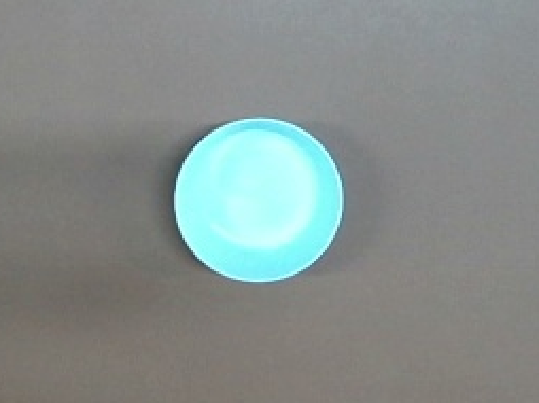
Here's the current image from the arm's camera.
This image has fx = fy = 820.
In this image, is the blue bowl seen at (259,183) narrower than 6 inches?
A: Yes
B: No

A

Find the distance between the blue bowl seen at (259,183) and the camera.
A: 24 inches
B: 49 inches

A

